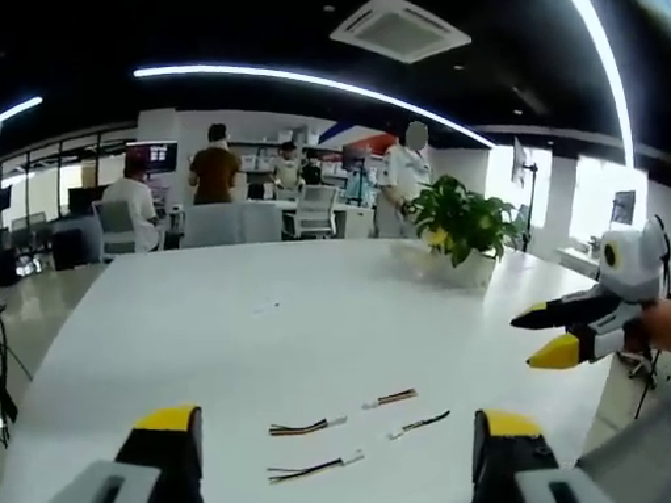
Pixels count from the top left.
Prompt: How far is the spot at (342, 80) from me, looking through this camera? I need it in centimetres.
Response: Maybe 419.8 centimetres.

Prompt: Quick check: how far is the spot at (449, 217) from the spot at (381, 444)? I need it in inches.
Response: Just about 26.6 inches.

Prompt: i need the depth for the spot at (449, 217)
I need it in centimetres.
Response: It's 76.9 centimetres away.

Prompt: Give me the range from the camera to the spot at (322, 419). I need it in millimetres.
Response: Depth: 281 millimetres.

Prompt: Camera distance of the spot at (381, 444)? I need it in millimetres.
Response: The spot at (381, 444) sits about 247 millimetres away.

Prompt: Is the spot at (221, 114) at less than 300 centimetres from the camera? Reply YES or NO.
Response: NO

